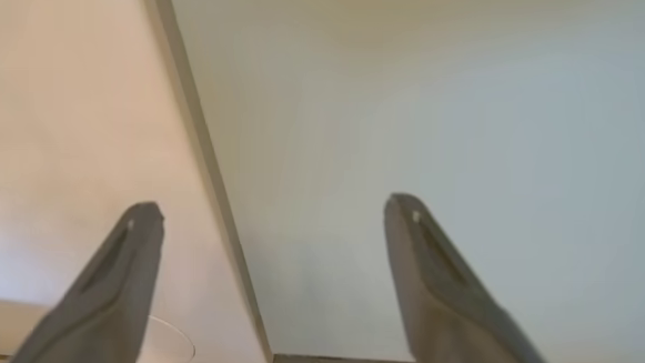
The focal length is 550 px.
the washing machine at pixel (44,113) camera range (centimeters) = 26.2
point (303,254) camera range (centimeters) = 33.5
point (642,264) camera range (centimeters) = 31.8
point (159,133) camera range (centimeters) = 26.6
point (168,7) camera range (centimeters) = 21.8
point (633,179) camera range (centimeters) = 27.0
